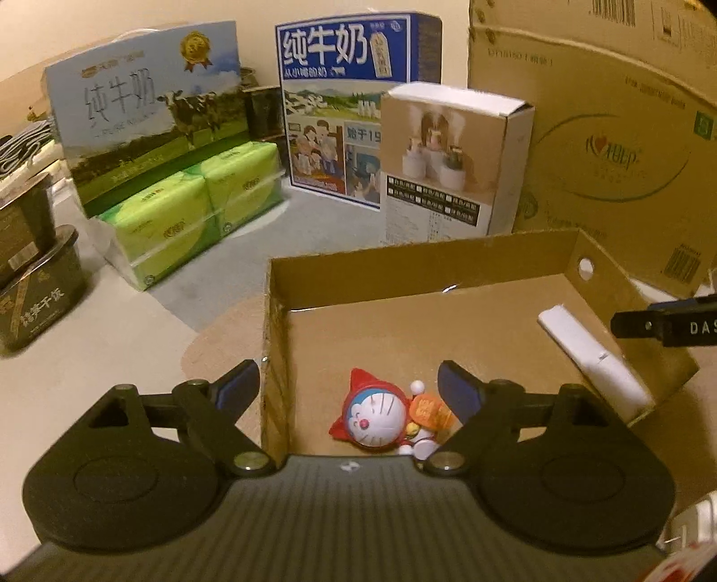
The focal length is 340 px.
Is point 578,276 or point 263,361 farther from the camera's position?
point 578,276

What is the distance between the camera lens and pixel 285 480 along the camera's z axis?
0.178 feet

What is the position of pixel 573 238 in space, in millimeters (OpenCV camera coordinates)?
(246, -49, 308)

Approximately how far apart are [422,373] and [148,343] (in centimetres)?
25.7

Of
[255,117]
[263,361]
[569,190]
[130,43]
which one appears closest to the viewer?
[263,361]

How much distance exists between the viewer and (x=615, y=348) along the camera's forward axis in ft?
0.83

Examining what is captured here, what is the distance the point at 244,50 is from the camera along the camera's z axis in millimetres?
1128

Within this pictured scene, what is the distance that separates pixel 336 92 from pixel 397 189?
0.17 metres

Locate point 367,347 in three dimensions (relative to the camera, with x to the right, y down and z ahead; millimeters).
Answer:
(14, 54, 278)

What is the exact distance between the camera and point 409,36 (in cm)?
29.5

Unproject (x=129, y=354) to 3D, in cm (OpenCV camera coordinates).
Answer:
(-21.5, 7.0, 27.0)

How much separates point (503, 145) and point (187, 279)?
0.35 m

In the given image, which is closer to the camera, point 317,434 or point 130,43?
point 317,434

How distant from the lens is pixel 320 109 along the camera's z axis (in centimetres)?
42.2

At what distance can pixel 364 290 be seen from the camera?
309mm

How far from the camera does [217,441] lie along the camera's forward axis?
65mm

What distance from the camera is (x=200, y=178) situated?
36.1 cm

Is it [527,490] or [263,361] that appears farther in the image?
[263,361]

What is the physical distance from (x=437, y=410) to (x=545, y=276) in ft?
0.79

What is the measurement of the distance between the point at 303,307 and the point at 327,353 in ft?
0.19

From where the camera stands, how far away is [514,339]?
0.28 m

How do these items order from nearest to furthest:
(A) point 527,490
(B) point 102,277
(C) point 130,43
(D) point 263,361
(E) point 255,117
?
(A) point 527,490 < (D) point 263,361 < (C) point 130,43 < (B) point 102,277 < (E) point 255,117

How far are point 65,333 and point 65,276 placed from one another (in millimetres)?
72
